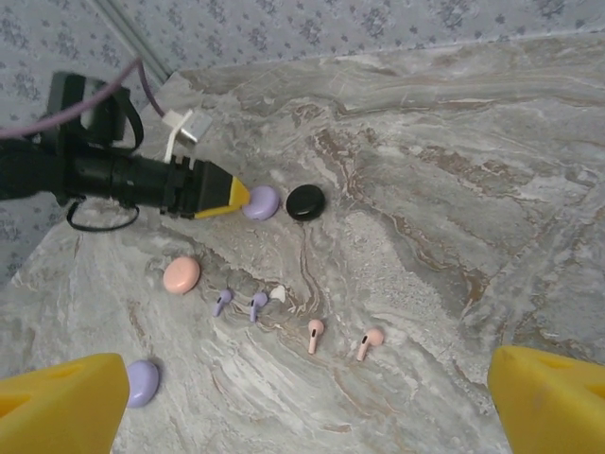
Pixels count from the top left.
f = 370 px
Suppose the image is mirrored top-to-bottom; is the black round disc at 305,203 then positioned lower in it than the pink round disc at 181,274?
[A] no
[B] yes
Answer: B
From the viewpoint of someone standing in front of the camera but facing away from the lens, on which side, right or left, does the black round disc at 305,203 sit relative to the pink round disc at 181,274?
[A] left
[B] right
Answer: B
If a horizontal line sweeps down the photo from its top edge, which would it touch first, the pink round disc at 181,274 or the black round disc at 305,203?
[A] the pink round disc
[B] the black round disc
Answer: B
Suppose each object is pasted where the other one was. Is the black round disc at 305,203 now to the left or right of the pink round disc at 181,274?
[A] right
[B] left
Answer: B
